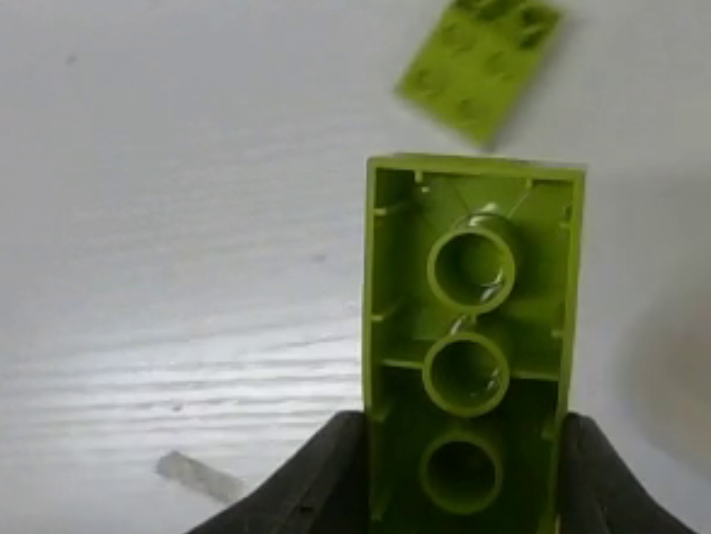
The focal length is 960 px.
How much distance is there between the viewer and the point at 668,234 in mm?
287

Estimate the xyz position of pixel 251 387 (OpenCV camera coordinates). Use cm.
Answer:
(-3.3, 3.9, 31.7)

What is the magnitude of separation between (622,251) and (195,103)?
147mm

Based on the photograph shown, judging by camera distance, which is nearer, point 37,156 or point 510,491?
point 510,491

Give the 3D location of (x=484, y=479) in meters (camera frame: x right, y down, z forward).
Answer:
(0.020, 0.033, 0.146)

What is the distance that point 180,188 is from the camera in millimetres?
325

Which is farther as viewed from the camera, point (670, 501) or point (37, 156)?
point (37, 156)

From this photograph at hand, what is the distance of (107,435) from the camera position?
328 millimetres

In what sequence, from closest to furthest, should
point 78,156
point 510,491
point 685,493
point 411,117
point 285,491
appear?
point 285,491 < point 510,491 < point 685,493 < point 411,117 < point 78,156

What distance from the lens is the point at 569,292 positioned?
137mm

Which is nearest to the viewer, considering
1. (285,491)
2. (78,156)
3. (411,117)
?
(285,491)

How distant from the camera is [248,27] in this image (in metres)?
0.321

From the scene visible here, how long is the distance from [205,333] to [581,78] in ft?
0.480

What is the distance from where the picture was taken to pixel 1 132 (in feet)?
1.117

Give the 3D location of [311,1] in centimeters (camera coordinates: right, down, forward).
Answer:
(-1.3, -8.5, 31.6)

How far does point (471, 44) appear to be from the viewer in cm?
28.5

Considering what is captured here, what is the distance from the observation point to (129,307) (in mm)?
328

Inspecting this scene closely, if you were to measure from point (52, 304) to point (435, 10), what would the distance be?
0.159m

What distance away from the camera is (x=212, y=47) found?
0.324 metres

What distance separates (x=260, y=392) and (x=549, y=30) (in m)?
0.146

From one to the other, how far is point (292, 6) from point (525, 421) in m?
0.209

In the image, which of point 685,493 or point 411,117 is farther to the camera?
point 411,117

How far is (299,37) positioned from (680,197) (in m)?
0.132
